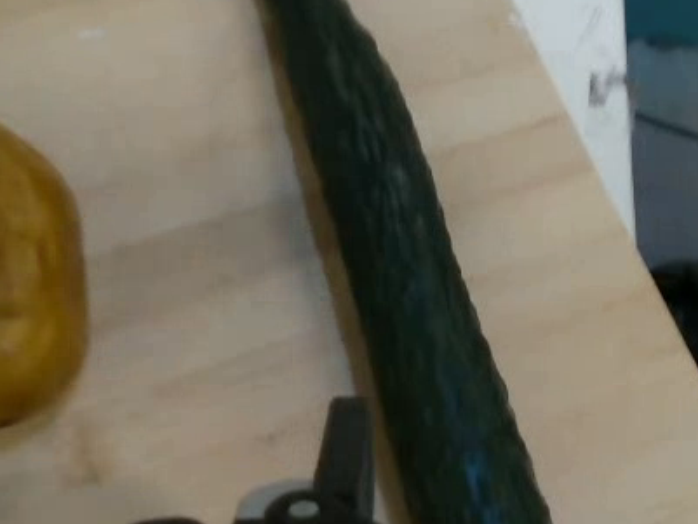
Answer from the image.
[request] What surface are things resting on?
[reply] They are resting on a light wooden board or tabletop.
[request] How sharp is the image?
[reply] The image is somewhat soft and blurry.
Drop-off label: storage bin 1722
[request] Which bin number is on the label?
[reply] Bin 1722
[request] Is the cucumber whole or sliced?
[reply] The part of the cucumber in view is uncut.
[request] Estimate how far from the lens the cucumber at column 404, row 300 is. Give it in cm. Digits only.
[reply] 31.7
